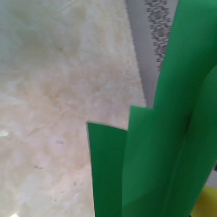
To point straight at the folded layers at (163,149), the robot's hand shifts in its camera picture up.
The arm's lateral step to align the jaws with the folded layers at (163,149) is 0.04 m to the right.
